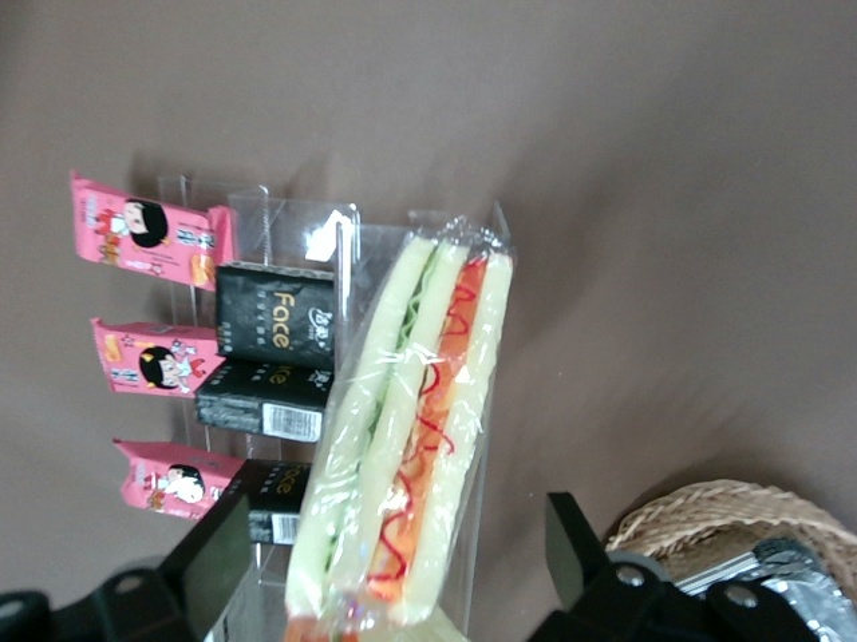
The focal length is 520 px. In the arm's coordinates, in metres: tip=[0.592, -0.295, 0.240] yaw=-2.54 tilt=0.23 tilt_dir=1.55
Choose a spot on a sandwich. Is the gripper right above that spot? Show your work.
Sandwich: at (414, 442)
Spot straight below the gripper: (420, 438)
Error right in the image ≈ -0.002 m
Error up in the image ≈ -0.001 m
Image right, in the arm's axes = (cos(yaw), sin(yaw)) = (cos(-2.54), sin(-2.54)) = (-0.824, -0.566)
Image up, in the arm's axes = (-sin(yaw), cos(yaw)) = (0.566, -0.824)
Move = error right · image right + error up · image up = -0.002 · (-0.824, -0.566) + (-0.001) · (0.566, -0.824) = (0.001, 0.002) m
Goal = tip + move = (0.592, -0.295) + (0.001, 0.002) = (0.593, -0.293) m
Length of the move = √(0.001² + 0.002²) = 0.002 m
Lined up (within 0.02 m)? 0.002 < 0.02, so yes
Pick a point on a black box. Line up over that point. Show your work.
Black box: at (276, 313)
Spot straight below the gripper: (420, 438)
Error right in the image ≈ -0.093 m
Error up in the image ≈ 0.018 m
Image right, in the arm's axes = (cos(yaw), sin(yaw)) = (cos(-2.54), sin(-2.54)) = (-0.824, -0.566)
Image up, in the arm's axes = (-sin(yaw), cos(yaw)) = (0.566, -0.824)
Move = error right · image right + error up · image up = -0.093 · (-0.824, -0.566) + 0.018 · (0.566, -0.824) = (0.087, 0.038) m
Goal = tip + move = (0.592, -0.295) + (0.087, 0.038) = (0.679, -0.257) m
Length of the move = √(0.087² + 0.038²) = 0.095 m
Lined up already (within 0.02 m)? 0.095 ≥ 0.02, so no
